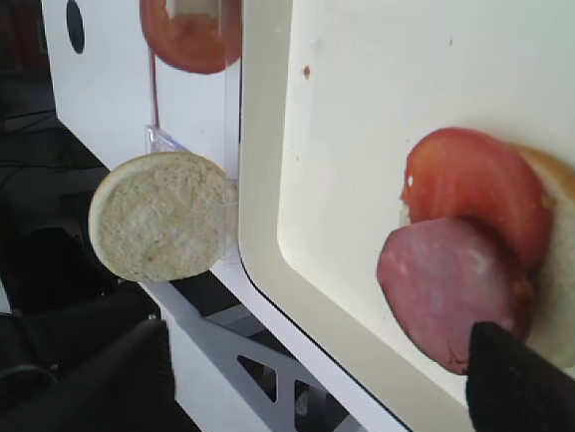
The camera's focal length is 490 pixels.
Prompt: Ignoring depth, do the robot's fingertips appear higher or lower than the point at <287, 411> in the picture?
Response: higher

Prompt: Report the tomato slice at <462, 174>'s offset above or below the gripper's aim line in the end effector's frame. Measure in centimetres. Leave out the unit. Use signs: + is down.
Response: -2.9

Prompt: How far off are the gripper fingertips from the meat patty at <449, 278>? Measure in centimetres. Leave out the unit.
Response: 6.5

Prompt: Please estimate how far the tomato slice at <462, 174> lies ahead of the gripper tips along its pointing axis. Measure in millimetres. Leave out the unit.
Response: 61

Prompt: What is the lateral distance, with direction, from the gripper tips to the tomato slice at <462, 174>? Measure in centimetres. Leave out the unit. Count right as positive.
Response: 4.9

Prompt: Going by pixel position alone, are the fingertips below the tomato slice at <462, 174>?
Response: yes

